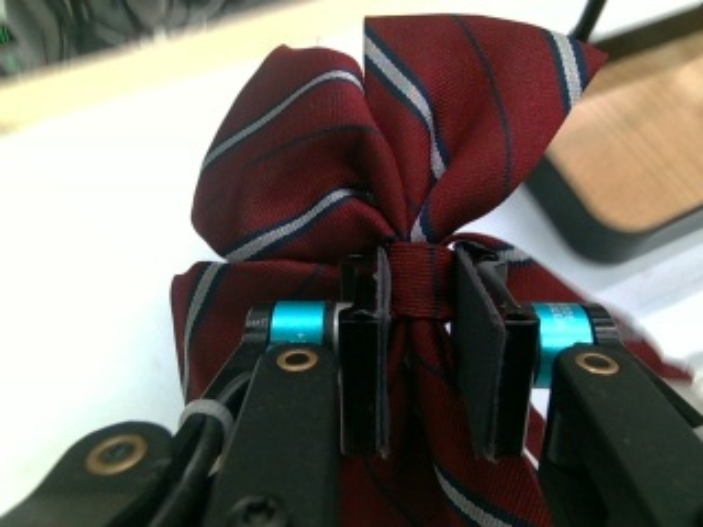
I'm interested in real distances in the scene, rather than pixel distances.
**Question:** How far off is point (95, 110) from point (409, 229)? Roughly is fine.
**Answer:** About 0.24 metres, straight-line.

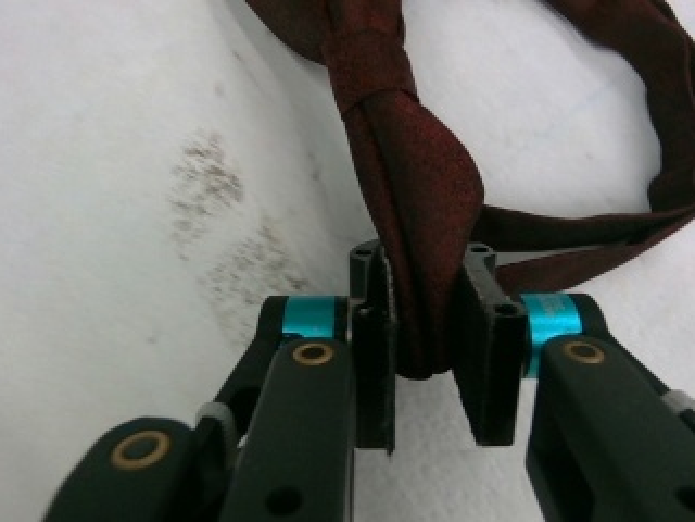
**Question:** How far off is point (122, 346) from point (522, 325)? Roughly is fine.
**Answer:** About 0.09 metres, straight-line.

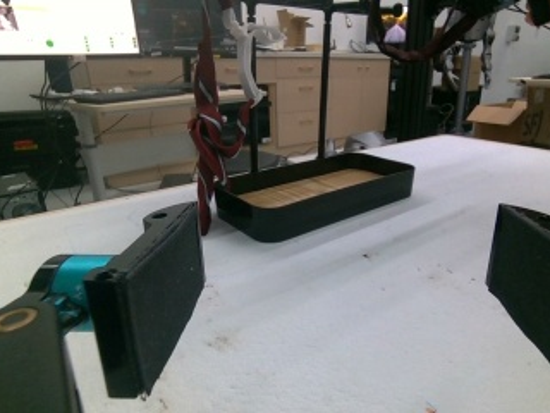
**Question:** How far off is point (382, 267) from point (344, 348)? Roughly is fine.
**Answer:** About 0.09 metres, straight-line.

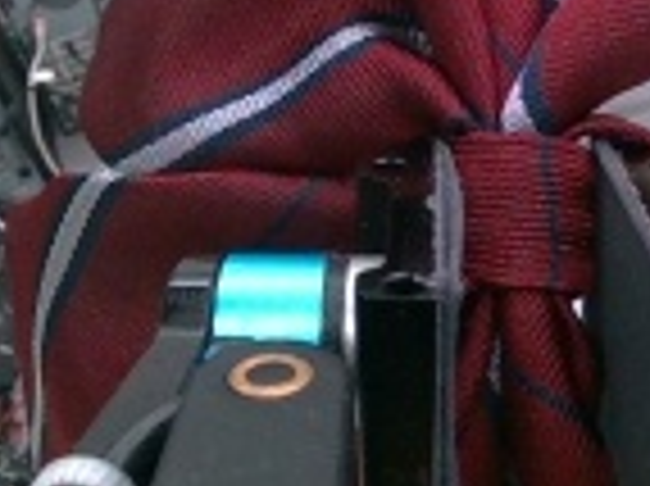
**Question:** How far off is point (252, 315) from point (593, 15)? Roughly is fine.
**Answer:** About 0.04 metres, straight-line.

